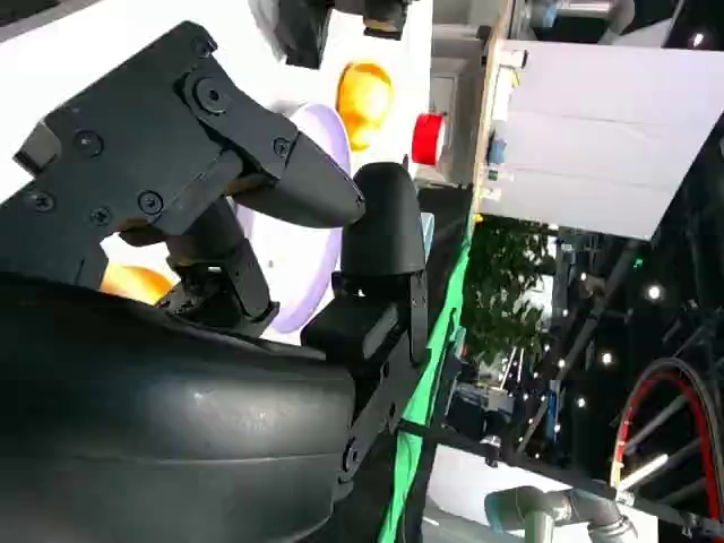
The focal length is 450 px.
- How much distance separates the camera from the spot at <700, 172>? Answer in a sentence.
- Seen from the camera, the spot at <700, 172> lies at a depth of 378.1 centimetres.
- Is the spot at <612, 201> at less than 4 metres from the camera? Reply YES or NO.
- YES
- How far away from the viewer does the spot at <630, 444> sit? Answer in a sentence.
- The spot at <630, 444> sits 461.6 centimetres from the camera.
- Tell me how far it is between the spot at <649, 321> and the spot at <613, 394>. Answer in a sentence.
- In the real scene, the spot at <649, 321> and the spot at <613, 394> are separated by 87.4 centimetres, point to point.
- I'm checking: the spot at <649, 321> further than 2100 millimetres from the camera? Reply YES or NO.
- YES
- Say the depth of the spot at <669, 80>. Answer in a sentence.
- From where the picture was taken, the spot at <669, 80> is about 210.9 centimetres away.
